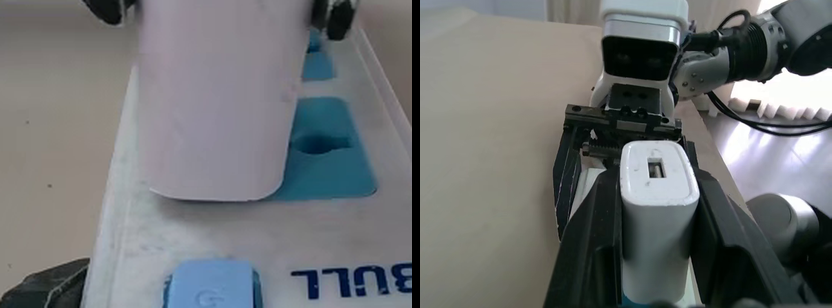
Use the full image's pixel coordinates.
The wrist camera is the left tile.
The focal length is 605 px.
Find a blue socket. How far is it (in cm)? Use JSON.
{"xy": [331, 148], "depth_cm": 10.6}
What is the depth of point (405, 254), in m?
0.083
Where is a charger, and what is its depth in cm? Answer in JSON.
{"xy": [220, 27], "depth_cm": 7.4}
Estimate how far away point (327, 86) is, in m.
0.121
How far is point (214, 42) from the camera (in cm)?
7.6
